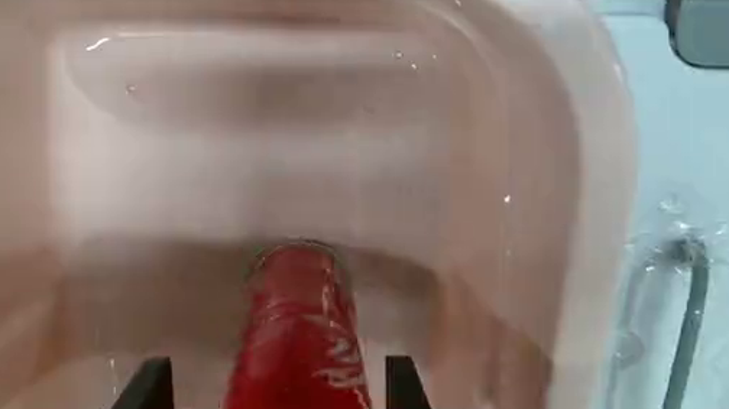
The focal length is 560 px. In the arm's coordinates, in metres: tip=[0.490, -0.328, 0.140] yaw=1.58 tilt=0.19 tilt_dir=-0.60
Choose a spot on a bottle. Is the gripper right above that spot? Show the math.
Bottle: at (294, 392)
Going straight down, the gripper lands at: (282, 374)
Gap right in the picture ≈ 0.008 m
Gap up in the picture ≈ 0.018 m, after correcting for the viewing angle (in raw pixels, the point is below the landing spot)
Picture right, in the arm's axes = (cos(yaw), sin(yaw)) = (cos(1.58), sin(1.58)) = (-0.009, 1.000)
Picture up, in the arm's axes = (-sin(yaw), cos(yaw)) = (-1.000, -0.009)
Move = gap right × picture right + gap up × picture up = 0.008 × (-0.009, 1.000) + 0.018 × (-1.000, -0.009) = (-0.018, 0.008) m
Goal = tip + move = (0.490, -0.328) + (-0.018, 0.008) = (0.472, -0.320) m
Length of the move = √((-0.018)² + 0.008²) = 0.01970 m
Lined up (within 0.02 m)? 0.01970 < 0.02, so yes
